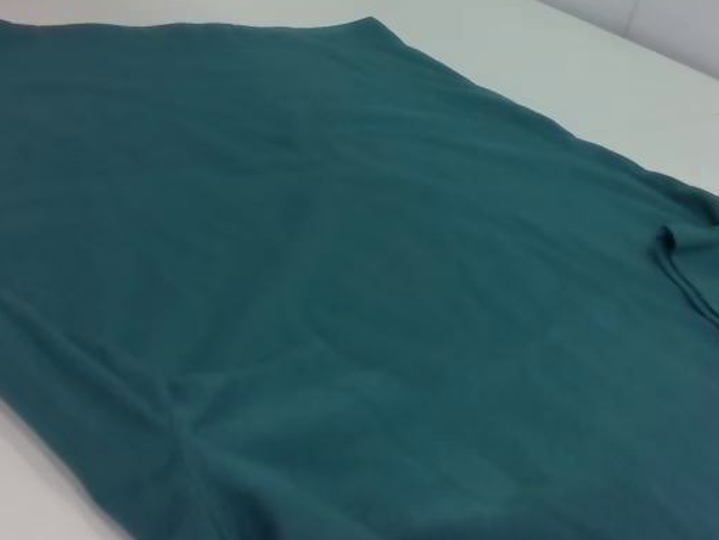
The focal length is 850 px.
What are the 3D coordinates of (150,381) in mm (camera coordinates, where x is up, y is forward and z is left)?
(-44, 334, 82)

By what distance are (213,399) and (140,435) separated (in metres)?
0.034

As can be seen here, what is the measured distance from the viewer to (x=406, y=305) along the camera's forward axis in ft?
1.388

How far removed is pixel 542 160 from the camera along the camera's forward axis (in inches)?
24.80

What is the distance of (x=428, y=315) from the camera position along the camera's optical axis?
0.420m

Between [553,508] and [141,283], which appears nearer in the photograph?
[553,508]

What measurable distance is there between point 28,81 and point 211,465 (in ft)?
1.184

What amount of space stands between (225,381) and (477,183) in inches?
11.06

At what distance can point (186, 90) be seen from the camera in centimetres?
60.3

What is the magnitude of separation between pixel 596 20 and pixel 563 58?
0.211m

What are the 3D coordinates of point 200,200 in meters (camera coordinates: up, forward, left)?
(0.039, 0.471, 0.088)

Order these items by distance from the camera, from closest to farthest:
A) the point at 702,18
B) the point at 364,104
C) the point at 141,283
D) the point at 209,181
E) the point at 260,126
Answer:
1. the point at 141,283
2. the point at 209,181
3. the point at 260,126
4. the point at 364,104
5. the point at 702,18

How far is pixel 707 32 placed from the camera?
97.9 cm

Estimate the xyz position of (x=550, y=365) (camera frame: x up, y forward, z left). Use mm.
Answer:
(-45, 406, -90)

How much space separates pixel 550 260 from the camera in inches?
19.56

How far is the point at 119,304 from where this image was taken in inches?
14.68

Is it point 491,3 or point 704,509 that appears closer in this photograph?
point 704,509

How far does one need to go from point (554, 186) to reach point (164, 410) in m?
0.358

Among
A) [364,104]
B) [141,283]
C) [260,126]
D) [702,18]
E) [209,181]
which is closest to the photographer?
[141,283]

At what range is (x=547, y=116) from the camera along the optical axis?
727 mm

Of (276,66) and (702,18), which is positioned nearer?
(276,66)

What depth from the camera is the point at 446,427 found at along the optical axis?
352 mm

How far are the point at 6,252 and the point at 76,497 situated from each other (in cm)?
14.8
